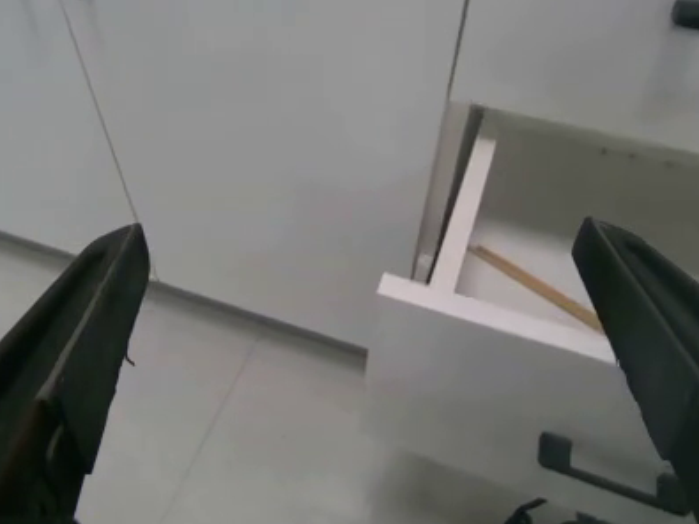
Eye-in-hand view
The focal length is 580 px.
For the surface at <565, 43> versus the chopsticks seen at <535, 289>, closer to the camera is the surface at <565, 43>.
The actual distance between the drawer seen at <455, 223> and the chopsticks seen at <535, 289> is close to 0.132 m.
Of the drawer seen at <455, 223> and the surface at <383, 257>, the camera is closer to the drawer seen at <455, 223>.
Out of the surface at <425, 262> and the surface at <616, 69>, the one further from the camera is the surface at <425, 262>.
The estimated distance from the surface at <584, 487> to the surface at <425, 262> is 0.268 m.
The surface at <524, 273> lies at roughly 0.578 m from the camera.
